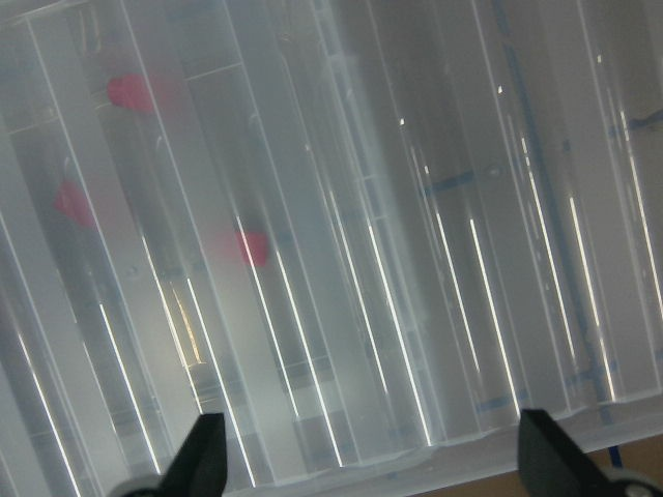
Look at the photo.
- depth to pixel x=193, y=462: 12 centimeters
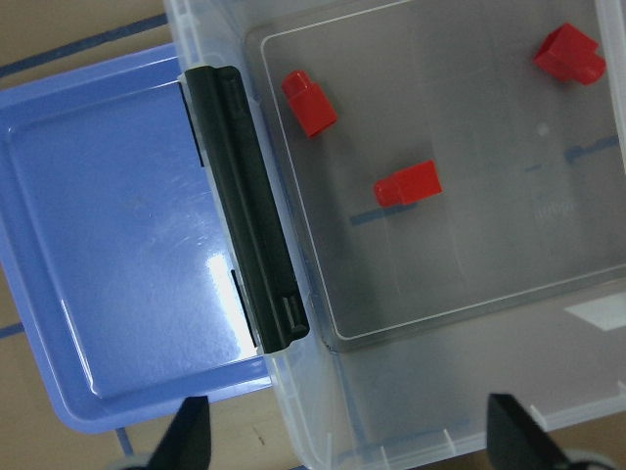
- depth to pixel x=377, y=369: 47 centimeters
